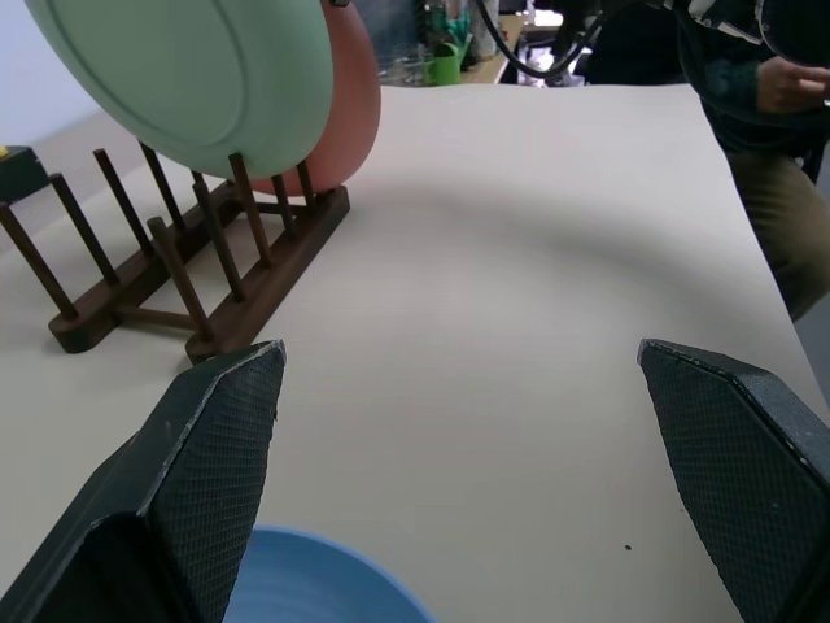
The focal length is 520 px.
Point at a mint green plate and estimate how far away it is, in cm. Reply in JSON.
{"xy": [209, 78], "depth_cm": 27.0}
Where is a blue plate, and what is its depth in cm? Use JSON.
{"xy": [298, 576], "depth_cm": 18.9}
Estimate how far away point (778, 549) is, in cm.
6.4
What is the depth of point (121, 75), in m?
0.29
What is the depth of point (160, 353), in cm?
31.9
